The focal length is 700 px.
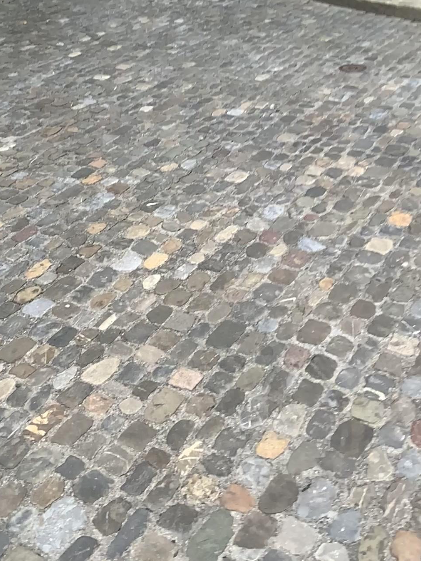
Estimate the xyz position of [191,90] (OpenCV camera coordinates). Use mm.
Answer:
(-116, -1200, 4349)

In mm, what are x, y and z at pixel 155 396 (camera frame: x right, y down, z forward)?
(-165, 346, 2139)

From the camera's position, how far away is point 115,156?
143 inches

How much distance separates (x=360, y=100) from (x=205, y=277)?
2.03 metres

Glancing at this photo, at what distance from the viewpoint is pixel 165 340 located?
7.72 feet

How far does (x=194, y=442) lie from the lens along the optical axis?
6.50 ft

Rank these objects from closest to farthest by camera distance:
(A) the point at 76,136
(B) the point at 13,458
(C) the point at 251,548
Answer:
(C) the point at 251,548, (B) the point at 13,458, (A) the point at 76,136

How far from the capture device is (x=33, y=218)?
3.07 meters

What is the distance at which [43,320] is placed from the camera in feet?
8.05

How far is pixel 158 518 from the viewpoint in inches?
70.1

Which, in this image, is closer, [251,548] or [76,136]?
[251,548]

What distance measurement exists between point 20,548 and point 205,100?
121 inches

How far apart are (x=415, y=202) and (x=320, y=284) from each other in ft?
2.62

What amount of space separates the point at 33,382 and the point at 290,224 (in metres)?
1.31

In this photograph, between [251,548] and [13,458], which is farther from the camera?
[13,458]

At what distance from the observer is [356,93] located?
421 centimetres

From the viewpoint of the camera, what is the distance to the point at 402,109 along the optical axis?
13.3 feet

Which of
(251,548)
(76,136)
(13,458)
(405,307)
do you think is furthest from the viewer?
(76,136)

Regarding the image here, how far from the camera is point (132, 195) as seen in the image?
3.23 m

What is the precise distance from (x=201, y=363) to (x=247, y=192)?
121cm

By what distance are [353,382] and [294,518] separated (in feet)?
1.73

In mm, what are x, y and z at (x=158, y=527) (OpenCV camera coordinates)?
(-126, 597, 1754)

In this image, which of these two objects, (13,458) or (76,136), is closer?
(13,458)
